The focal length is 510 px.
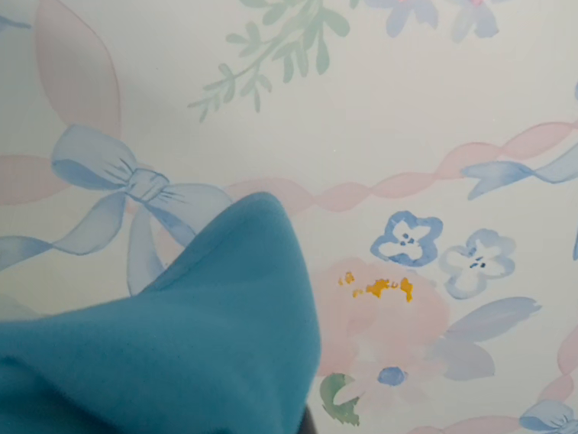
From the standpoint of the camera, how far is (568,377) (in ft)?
1.936

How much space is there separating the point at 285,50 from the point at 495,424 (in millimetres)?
487

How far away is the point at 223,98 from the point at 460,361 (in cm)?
36.6

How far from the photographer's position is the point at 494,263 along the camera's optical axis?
0.483m

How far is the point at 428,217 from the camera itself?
44.4cm

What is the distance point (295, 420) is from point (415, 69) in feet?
1.037

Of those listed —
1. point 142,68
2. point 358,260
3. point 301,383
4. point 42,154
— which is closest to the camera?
point 301,383

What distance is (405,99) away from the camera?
0.376m

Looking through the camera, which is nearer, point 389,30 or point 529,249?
point 389,30

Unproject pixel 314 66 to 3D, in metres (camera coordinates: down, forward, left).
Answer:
(-0.100, 0.351, -0.017)

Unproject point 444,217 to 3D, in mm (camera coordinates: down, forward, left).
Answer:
(-2, 446, -131)

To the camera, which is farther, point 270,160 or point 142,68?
point 270,160

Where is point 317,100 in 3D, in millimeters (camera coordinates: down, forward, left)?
(-80, 368, -20)

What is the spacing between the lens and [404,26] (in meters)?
0.342

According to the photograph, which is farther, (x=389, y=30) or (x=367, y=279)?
(x=367, y=279)

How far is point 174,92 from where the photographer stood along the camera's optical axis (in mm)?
350

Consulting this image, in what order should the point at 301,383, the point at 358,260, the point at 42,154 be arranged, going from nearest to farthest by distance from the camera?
the point at 301,383, the point at 42,154, the point at 358,260

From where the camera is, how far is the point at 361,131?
38.7 centimetres

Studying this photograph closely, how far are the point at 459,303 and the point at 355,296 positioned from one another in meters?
0.102

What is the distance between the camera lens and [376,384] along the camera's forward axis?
1.857 ft

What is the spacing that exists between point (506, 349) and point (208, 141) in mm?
374

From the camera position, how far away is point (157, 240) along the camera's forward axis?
1.393 ft

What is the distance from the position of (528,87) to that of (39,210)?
0.383m
